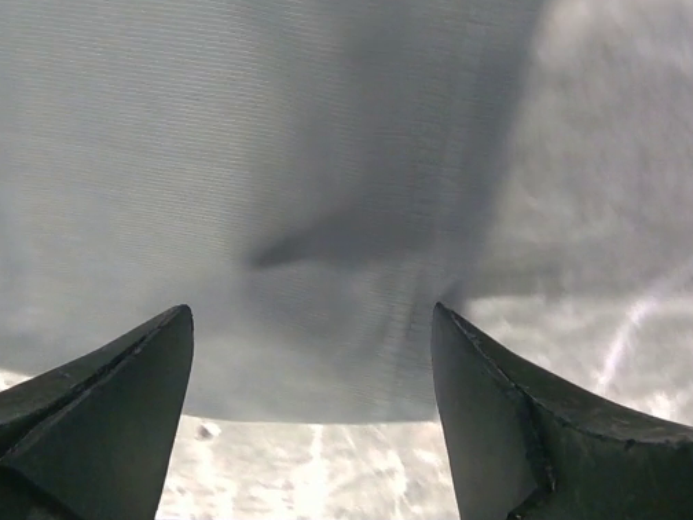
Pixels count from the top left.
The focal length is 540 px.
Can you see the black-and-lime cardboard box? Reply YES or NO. NO
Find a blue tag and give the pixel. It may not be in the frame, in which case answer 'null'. null
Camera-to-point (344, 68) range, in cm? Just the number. 12.7
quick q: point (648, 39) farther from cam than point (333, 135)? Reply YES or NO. NO
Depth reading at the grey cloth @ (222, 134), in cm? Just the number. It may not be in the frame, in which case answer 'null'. 14.3
